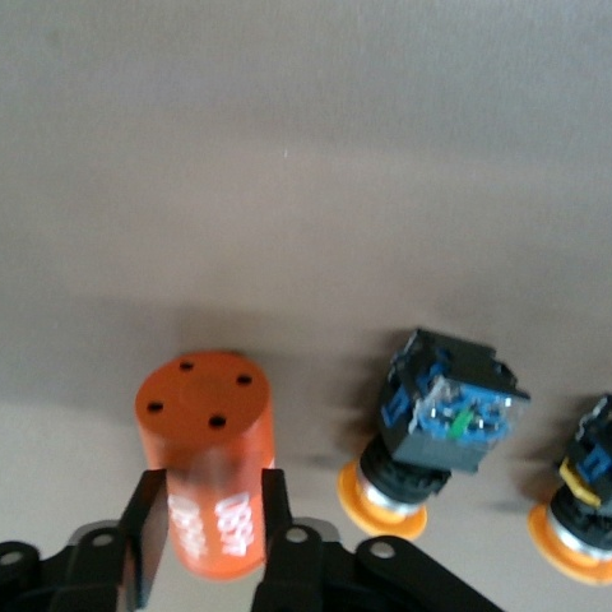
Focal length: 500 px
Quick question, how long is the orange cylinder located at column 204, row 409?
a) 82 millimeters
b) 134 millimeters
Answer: a) 82 millimeters
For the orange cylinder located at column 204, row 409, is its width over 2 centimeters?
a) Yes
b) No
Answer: a) Yes
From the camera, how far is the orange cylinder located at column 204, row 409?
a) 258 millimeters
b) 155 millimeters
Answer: b) 155 millimeters
